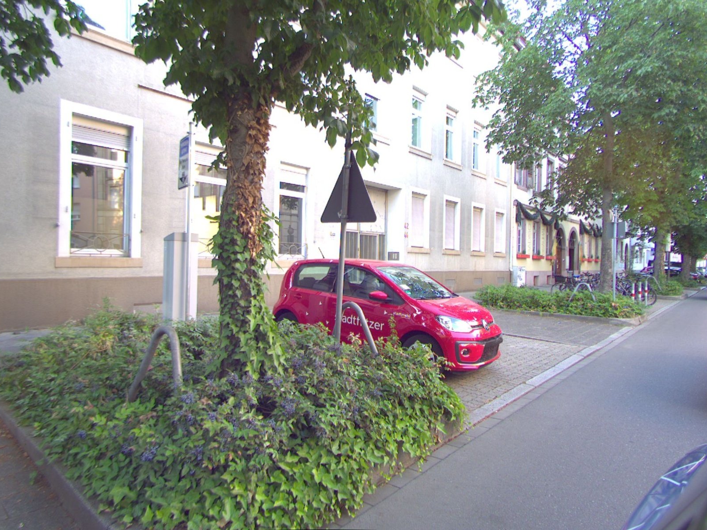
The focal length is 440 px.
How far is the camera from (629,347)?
8.20m

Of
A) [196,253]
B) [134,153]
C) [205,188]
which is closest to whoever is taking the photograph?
[134,153]

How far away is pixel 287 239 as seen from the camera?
13886 mm

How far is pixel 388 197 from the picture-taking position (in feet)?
51.3

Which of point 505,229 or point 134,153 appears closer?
point 134,153

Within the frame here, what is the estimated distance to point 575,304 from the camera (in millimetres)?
12540

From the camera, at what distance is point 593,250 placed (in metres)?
36.6

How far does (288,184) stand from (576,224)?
1017 inches

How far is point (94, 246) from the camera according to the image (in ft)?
25.4

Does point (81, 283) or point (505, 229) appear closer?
point (81, 283)

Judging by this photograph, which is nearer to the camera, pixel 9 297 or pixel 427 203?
pixel 9 297

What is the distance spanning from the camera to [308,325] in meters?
6.75

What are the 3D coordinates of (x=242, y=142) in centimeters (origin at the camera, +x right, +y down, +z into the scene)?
(-83, -88, 320)

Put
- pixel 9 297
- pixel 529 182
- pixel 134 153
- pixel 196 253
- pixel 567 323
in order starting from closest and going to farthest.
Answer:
1. pixel 9 297
2. pixel 134 153
3. pixel 567 323
4. pixel 529 182
5. pixel 196 253

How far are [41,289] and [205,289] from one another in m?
3.10

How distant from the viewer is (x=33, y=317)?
22.7 ft

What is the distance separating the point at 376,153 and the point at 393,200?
12460 mm

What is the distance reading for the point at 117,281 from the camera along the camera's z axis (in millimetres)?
7956

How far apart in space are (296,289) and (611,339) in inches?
259

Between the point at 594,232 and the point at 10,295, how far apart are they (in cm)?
3885

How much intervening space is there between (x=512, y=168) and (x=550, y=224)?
7.07 m

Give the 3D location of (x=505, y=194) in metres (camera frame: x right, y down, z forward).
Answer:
(7.42, -3.35, 22.15)

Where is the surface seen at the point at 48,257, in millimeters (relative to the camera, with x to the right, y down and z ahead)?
(-5185, -120, 7127)
